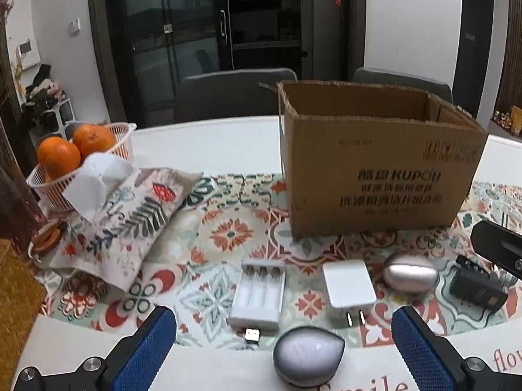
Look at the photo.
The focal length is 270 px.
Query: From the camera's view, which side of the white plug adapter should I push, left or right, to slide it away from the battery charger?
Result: Left.
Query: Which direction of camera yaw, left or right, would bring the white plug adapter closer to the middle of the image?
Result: Right.
